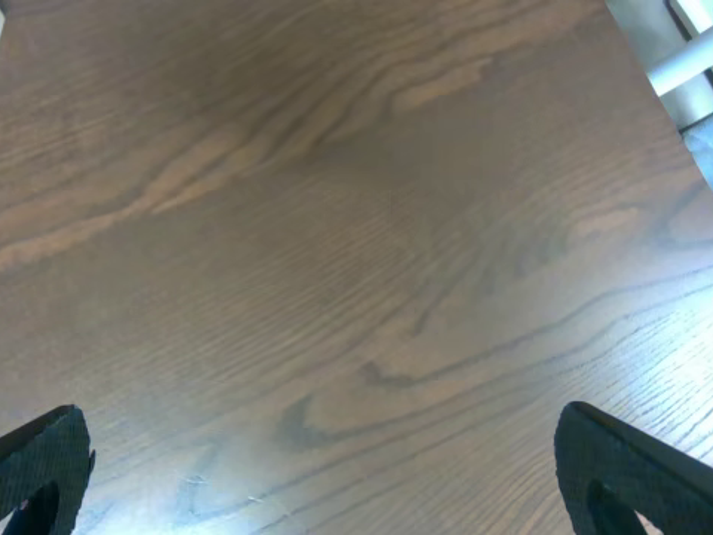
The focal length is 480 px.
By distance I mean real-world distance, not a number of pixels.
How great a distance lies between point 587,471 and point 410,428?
322mm

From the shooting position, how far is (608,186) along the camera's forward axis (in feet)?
1.58

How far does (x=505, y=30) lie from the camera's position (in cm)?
47.9

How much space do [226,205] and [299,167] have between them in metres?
0.07

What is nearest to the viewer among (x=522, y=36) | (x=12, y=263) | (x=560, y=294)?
(x=12, y=263)

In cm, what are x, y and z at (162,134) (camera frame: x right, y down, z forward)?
(-15.7, -10.7, 37.6)

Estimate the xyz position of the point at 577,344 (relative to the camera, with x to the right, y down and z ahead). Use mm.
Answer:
(195, 68, 446)

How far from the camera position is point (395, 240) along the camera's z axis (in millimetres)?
415

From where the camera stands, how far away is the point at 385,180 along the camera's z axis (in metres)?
0.42

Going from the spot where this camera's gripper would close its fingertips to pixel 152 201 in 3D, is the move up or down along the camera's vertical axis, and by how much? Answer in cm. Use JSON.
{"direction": "up", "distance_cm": 8.6}

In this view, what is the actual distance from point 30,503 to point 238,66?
1.274 ft

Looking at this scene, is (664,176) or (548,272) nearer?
(548,272)

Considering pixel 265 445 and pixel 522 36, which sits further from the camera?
pixel 522 36

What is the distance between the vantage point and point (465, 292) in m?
0.42

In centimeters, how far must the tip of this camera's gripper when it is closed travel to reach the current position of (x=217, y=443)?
29.2

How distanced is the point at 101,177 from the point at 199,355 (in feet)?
0.52

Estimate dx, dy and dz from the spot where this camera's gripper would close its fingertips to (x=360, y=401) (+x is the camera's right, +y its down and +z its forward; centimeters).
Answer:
(1.1, 7.3, 29.2)

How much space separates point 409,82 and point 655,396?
362 millimetres

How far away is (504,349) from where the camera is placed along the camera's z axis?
0.43 meters

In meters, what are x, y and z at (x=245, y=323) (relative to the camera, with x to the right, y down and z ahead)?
(-0.087, 0.044, 0.372)

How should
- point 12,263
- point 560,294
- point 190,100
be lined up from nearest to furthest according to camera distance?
1. point 12,263
2. point 190,100
3. point 560,294

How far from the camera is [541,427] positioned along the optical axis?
0.42 metres

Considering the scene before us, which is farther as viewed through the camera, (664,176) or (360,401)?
(664,176)

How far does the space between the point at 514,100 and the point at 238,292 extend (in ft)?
1.03

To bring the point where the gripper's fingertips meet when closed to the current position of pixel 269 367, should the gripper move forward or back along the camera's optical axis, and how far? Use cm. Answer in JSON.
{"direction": "forward", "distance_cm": 27.7}

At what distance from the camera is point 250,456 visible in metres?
0.36

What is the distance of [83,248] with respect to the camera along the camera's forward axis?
0.35 metres
